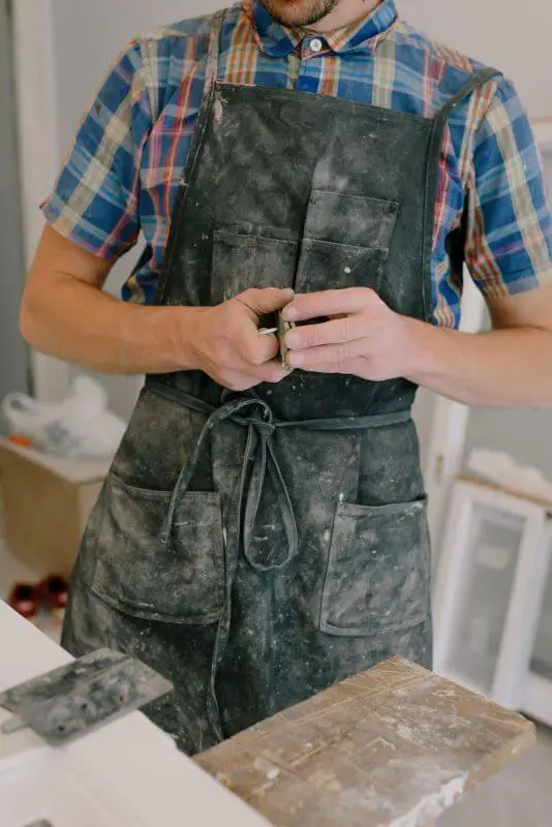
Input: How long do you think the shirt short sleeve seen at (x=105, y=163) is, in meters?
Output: 0.252
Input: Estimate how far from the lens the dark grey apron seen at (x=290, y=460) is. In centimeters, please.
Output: 132.4
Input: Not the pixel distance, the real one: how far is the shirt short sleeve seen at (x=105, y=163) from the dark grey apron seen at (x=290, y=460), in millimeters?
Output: 412
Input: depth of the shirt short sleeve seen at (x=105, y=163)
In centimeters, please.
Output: 135.2
